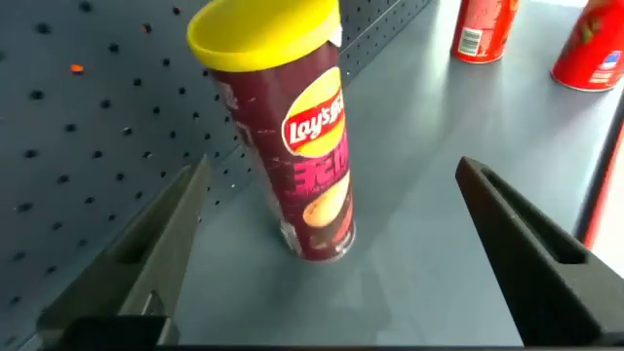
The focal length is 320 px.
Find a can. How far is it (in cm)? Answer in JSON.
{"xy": [486, 16], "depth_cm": 36.9}
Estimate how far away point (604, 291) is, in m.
0.07
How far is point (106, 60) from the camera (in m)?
0.20
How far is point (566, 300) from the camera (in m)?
0.07
